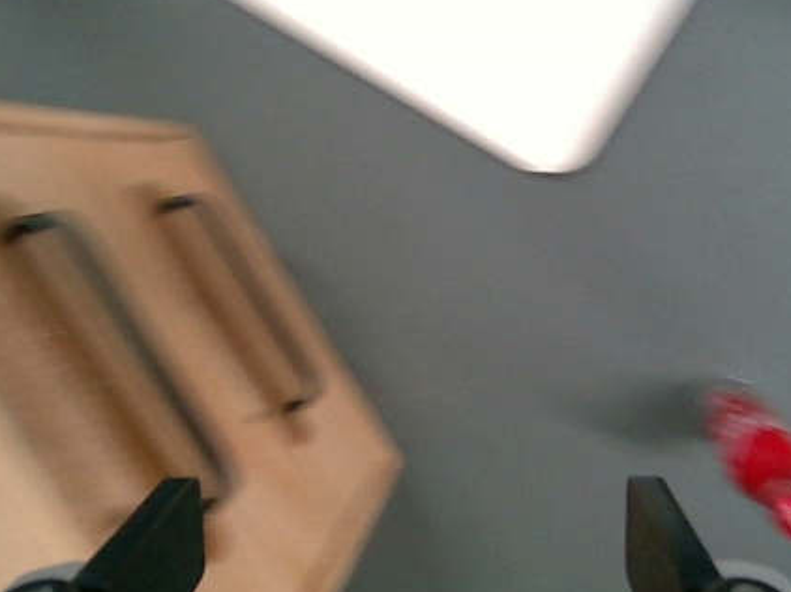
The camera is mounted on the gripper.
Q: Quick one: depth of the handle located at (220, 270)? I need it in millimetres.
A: The depth is 511 mm.
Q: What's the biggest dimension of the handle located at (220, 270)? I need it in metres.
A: Roughly 0.172 m at its longest.
